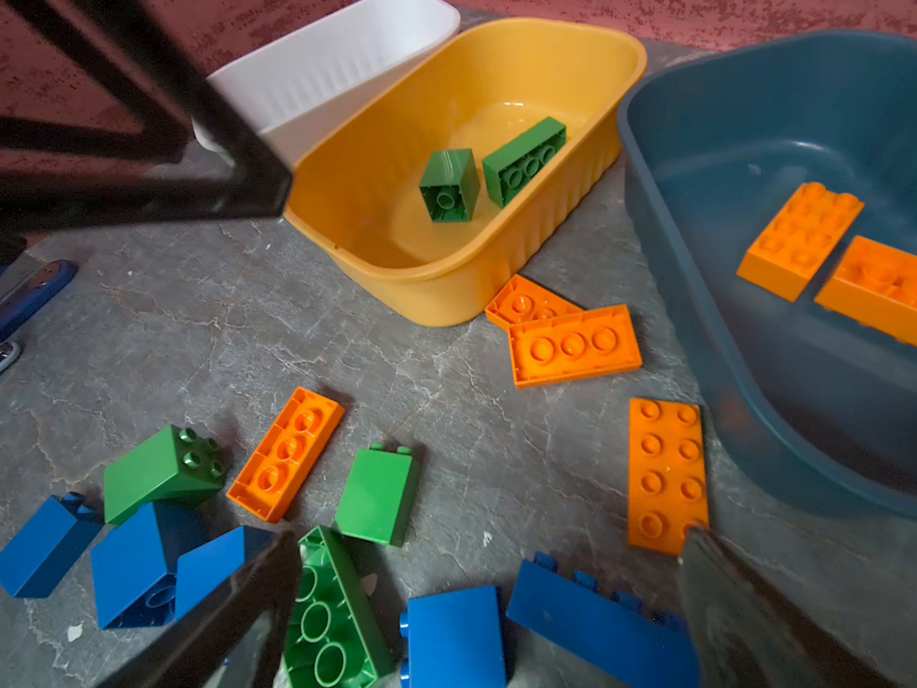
If the image's left-right axis were reversed, which side of the green brick at <171, 469> would the chunky orange brick at <786, 256> be on: left or right? Answer: left
Does nudging the chunky orange brick at <786, 256> on its right side, as the camera sees it, move it closer or farther, relative to the blue brick at <140, 550>? Answer: closer
Viewed upside down, would the chunky orange brick at <786, 256> look lower in the photo than the green brick at <171, 469>? Answer: yes
If the blue brick at <140, 550> were pushed farther away from the gripper in the camera view, which side of the gripper would it end up on, left or right? Answer: left
